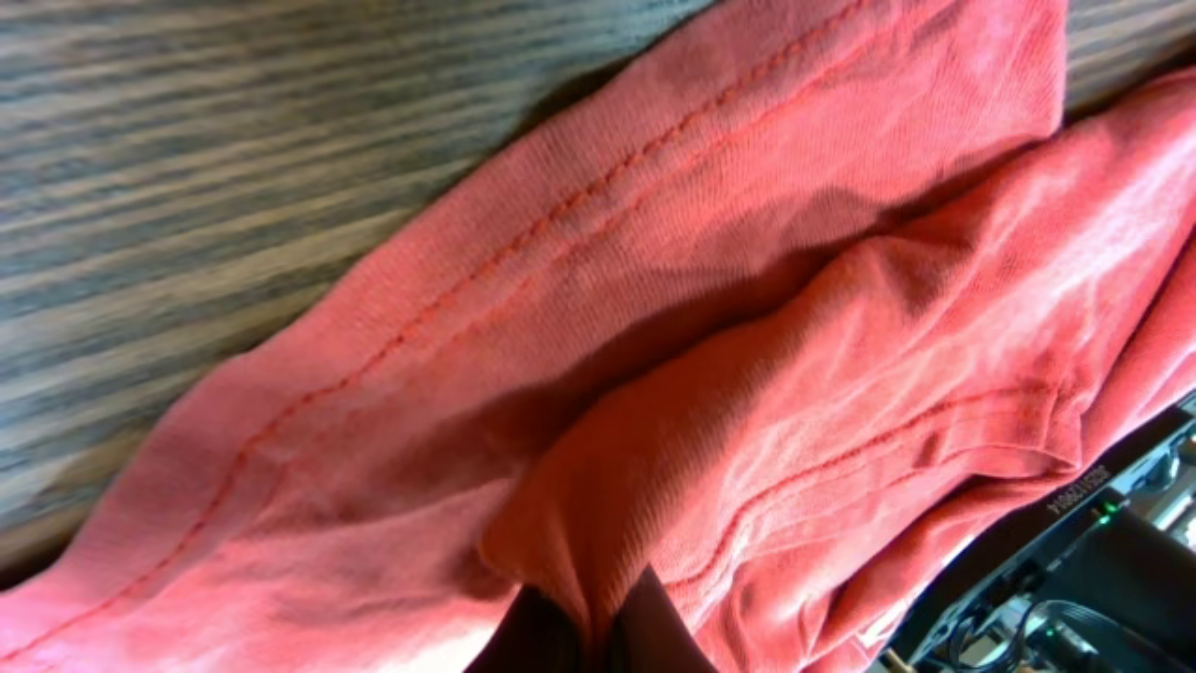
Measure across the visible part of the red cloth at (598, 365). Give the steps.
Physical size ≈ 6.2 cm
Endpoints: (598, 94), (598, 636)
Size in the image = 636 − 94 = 542 px
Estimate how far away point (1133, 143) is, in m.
0.12
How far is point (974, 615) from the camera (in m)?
0.28
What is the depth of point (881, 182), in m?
0.10
